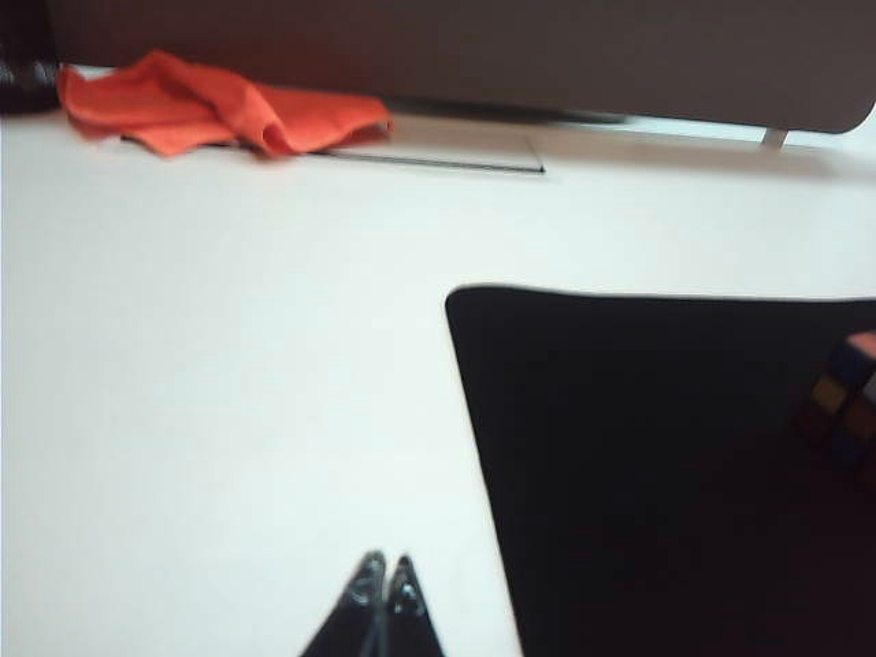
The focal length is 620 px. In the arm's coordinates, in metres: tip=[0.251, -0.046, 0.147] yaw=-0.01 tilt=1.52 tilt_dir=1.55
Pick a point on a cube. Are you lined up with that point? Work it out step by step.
Cube: at (846, 400)
Going straight down, the gripper lands: below the picture
Gap right in the picture: about 0.206 m
Gap up in the picture: about 0.178 m
Picture right, in the arm's axes = (cos(yaw), sin(yaw)) = (cos(-0.01), sin(-0.01)) = (1.000, -0.010)
Picture up, in the arm's axes = (-sin(yaw), cos(yaw)) = (0.010, 1.000)
Move = gap right * picture right + gap up * picture up = 0.206 * (1.000, -0.010) + 0.178 * (0.010, 1.000) = (0.208, 0.176) m
Goal = tip + move = (0.251, -0.046) + (0.208, 0.176) = (0.459, 0.130) m
Distance to move = sqrt(0.208^2 + 0.176^2) = 0.272 m
Lined up (within 0.02 m)? 0.272 >= 0.02, so no
